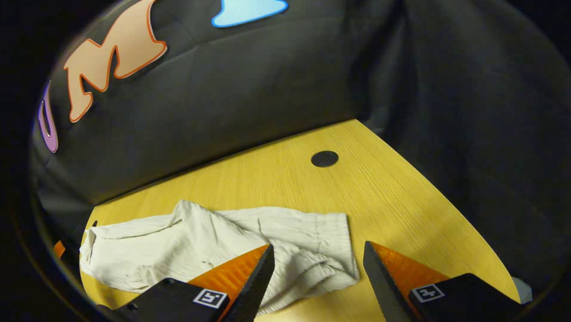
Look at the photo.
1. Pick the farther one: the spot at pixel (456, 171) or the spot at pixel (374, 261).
The spot at pixel (456, 171).
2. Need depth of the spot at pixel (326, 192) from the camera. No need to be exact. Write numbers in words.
Twelve inches.
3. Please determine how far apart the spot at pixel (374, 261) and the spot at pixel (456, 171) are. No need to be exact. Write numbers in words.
Twenty-two inches.
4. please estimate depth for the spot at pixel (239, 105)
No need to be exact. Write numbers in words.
Fifteen inches.
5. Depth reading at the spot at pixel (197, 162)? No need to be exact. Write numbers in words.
Eighteen inches.
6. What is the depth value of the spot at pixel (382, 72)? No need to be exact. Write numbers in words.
Fifteen inches.
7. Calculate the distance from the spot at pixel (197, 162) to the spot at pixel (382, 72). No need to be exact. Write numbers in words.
Twenty-one inches.
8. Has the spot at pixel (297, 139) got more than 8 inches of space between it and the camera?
Yep.
